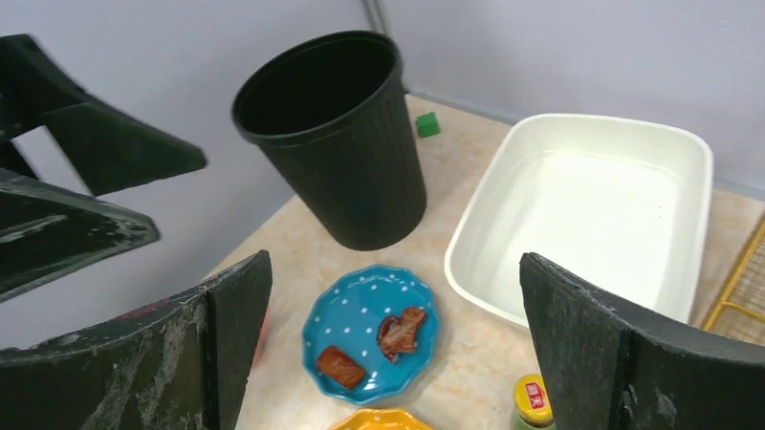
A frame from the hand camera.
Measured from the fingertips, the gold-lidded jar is 8.7 in away.
